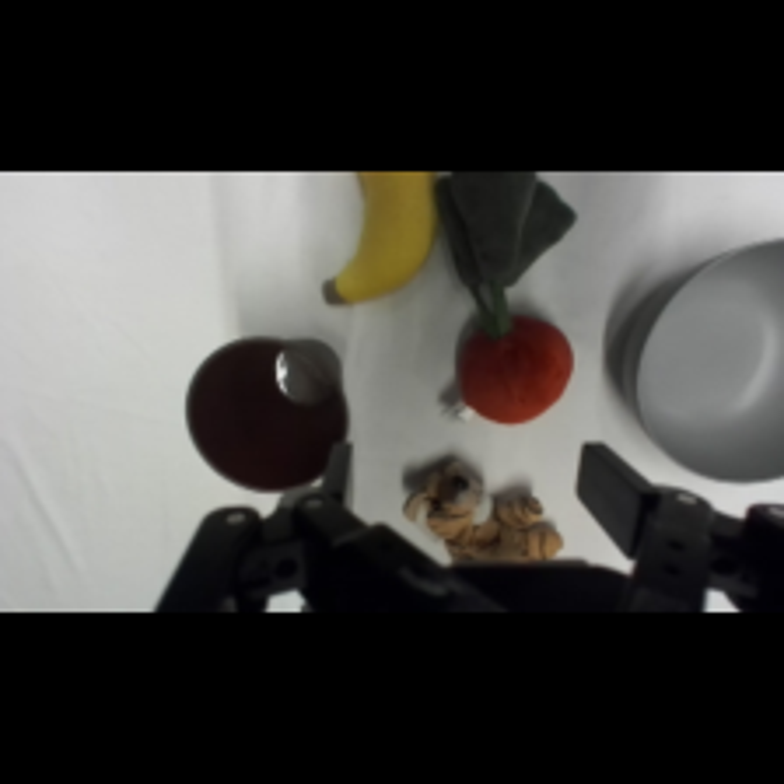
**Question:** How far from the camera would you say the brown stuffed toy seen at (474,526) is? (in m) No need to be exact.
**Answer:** 0.35

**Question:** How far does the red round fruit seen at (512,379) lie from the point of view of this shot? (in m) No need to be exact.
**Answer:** 0.29

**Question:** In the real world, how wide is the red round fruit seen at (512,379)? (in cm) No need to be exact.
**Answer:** 8

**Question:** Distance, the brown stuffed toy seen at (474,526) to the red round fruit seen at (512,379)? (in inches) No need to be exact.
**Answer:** 5

